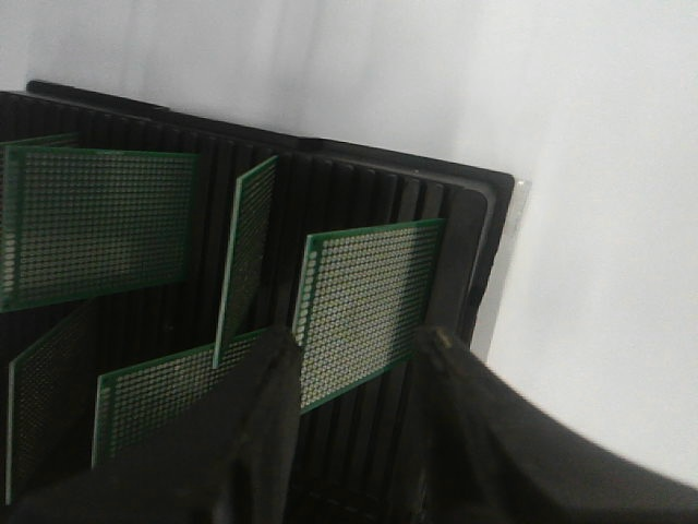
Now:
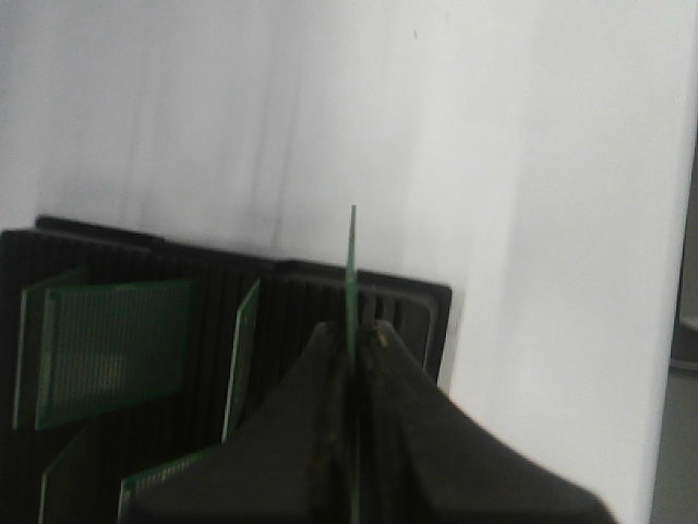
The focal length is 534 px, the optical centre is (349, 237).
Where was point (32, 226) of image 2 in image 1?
[20, 90]
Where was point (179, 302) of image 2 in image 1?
[180, 180]
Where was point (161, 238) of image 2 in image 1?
[166, 110]
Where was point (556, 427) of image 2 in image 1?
[632, 353]
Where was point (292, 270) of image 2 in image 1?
[317, 149]
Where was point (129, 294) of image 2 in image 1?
[115, 160]
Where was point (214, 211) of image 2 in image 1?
[227, 77]
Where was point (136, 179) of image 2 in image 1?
[137, 37]
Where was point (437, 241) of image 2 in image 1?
[501, 119]
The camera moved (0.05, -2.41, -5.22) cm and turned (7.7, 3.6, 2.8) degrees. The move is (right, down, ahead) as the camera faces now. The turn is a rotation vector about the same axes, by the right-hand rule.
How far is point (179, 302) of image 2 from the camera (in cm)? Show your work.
Same point in image 1: (180, 180)
Lens distortion: small
Corrected for the turn = (180, 180) rotated by (-7.7, -3.6, -2.8) degrees = (142, 261)
Disparity in y = 261 − 302 = -41 px
Pixels from centre = 261 − 237 = 24 px
Depth = (focal length × move down − pixels from centre × move ahead) ÷ disparity = (534 × (-2.41) − 24 × (-5.22)) ÷ (-41) = (-1286.94 − (-125.28)) ÷ (-41) = -1161.66 ÷ (-41) = 28.3 cm
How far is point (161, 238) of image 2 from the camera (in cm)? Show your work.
Same point in image 1: (166, 110)
Lens distortion: small
Corrected for the turn = (166, 110) rotated by (-7.7, -3.6, -2.8) degrees = (128, 192)
Disparity in y = 192 − 238 = -46 px
Pixels from centre = 192 − 237 = -45 px
Depth = (focal length × move down − pixels from centre × move ahead) ÷ disparity = (534 × (-2.41) − (-45) × (-5.22)) ÷ (-46) = (-1286.94 − 234.9) ÷ (-46) = -1521.84 ÷ (-46) = 33.1 cm
